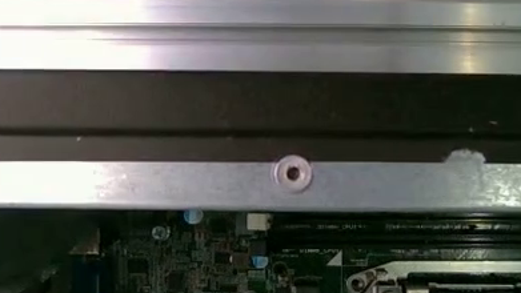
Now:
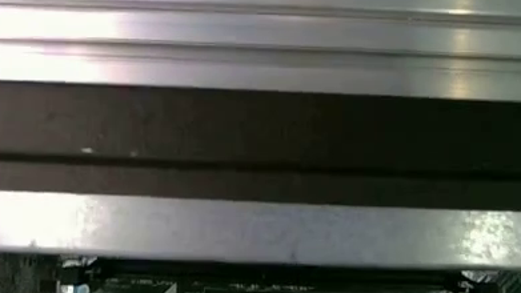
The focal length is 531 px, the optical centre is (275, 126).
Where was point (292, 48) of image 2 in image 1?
[423, 28]
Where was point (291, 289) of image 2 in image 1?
[448, 253]
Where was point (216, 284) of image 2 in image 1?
[379, 250]
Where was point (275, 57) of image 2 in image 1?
[406, 37]
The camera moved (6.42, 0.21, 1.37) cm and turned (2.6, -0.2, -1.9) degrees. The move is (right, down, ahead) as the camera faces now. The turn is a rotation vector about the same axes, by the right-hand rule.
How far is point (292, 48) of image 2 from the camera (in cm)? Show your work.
Same point in image 1: (423, 28)
Lens distortion: small
Without the rotation = (423, 28) rotated by (-2.6, 0.2, 1.9) degrees = (427, 58)
Parallax in x = 427 − 292 = 135 px
Pixels from centre = 427 − 275 = 152 px
Depth = (focal length × move right − pixels from centre × move ahead) / parallax = (531 × 6.42 − 152 × 1.37) / 135 = (3409.02 − 208.24) / 135 = 3200.78 / 135 = 23.7 cm
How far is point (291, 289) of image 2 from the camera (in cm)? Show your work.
Same point in image 1: (448, 253)
Lens distortion: small
Without the rotation = (448, 253) rotated by (-2.6, 0.2, 1.9) degrees = (447, 285)
Parallax in x = 447 − 291 = 156 px
Pixels from centre = 447 − 275 = 172 px
Depth = (focal length × move right − pixels from centre × move ahead) / parallax = (531 × 6.42 − 172 × 1.37) / 156 = (3409.02 − 235.64) / 156 = 3173.38 / 156 = 20.3 cm
